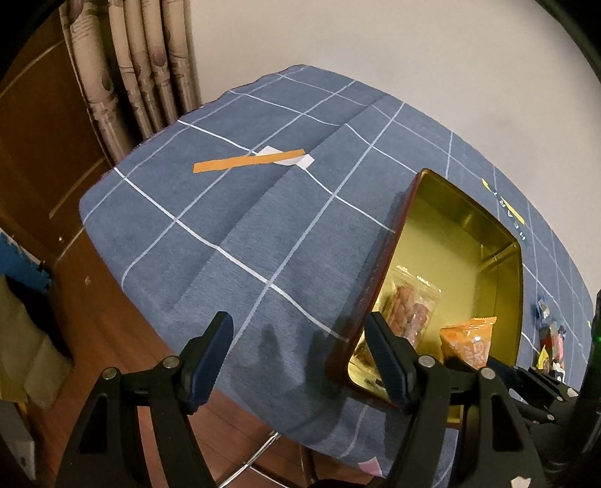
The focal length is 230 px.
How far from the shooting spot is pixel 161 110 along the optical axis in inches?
25.36

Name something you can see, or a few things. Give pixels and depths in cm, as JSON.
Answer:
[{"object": "blue checked cloth", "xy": [240, 233], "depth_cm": 19.9}]

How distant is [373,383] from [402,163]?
0.286m

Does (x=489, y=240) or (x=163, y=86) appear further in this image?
(x=163, y=86)

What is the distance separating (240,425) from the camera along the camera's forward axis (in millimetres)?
529

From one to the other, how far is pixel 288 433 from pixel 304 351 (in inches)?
2.85

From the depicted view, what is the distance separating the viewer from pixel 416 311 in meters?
0.168

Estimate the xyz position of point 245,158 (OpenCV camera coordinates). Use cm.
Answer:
(-6.6, -11.8, 25.9)

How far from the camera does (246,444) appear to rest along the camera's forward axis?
501 millimetres

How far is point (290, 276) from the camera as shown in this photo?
19.2 centimetres

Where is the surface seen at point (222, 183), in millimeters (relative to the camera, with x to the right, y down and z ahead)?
(-85, -80, 238)

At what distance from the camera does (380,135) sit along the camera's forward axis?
31.7 cm

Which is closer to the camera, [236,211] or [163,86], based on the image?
[236,211]

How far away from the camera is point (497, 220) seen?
0.204 m

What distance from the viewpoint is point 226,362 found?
0.160 metres

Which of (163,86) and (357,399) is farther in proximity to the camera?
(163,86)

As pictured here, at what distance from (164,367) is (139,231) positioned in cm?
19.0

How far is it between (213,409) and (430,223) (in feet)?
2.328
